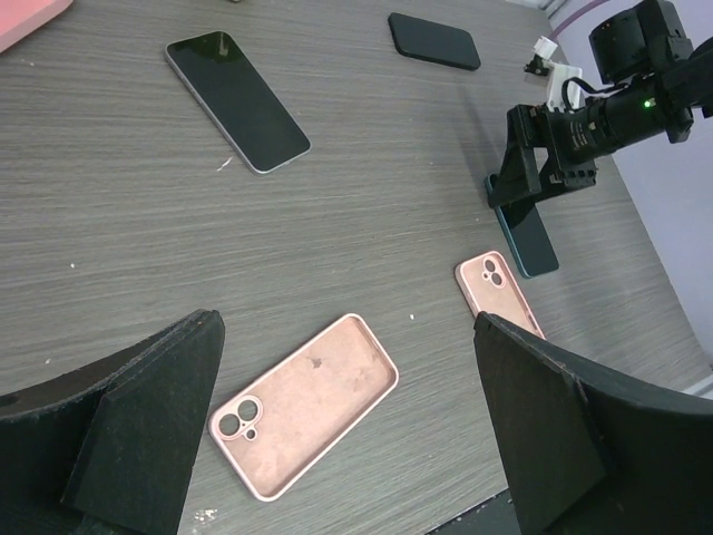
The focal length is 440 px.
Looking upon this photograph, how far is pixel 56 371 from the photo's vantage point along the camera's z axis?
305 millimetres

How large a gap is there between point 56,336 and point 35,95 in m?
0.21

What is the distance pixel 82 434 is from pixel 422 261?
0.43 meters

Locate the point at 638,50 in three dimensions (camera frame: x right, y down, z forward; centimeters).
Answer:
(26.5, -20.6, 40.7)

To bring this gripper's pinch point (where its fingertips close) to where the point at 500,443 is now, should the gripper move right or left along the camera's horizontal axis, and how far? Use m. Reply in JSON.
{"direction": "right", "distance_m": 0.045}

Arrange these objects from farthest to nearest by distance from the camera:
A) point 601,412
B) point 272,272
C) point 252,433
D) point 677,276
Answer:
point 677,276 > point 272,272 > point 252,433 > point 601,412

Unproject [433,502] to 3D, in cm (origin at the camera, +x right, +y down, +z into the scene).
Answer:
(7.0, 21.2, 39.6)

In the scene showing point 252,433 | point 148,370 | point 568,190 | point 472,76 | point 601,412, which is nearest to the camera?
point 601,412

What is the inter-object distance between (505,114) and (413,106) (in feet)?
0.56

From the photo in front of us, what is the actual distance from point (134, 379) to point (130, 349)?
1.8 cm

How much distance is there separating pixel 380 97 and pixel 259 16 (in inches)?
6.62

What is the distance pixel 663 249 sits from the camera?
2.366 ft

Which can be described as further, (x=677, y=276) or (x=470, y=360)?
(x=677, y=276)

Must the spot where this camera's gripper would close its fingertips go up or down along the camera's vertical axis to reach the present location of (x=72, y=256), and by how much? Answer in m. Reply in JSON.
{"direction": "up", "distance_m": 0.028}

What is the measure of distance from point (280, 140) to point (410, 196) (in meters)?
0.16

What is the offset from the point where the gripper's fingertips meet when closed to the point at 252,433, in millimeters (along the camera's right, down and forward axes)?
(-81, 112, 198)

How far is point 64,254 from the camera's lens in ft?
1.09

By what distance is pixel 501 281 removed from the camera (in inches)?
20.81

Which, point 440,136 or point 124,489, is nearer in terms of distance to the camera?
point 124,489

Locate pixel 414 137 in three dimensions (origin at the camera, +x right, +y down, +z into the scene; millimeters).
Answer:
(72, -166, 548)

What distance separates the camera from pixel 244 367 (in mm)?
363

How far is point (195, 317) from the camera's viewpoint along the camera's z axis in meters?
0.13

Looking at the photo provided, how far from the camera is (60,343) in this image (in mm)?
312

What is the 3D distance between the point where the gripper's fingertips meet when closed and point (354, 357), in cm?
26.5

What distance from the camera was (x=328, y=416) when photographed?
37.8 cm

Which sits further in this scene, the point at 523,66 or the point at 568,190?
the point at 523,66

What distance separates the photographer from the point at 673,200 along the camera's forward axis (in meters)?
0.70
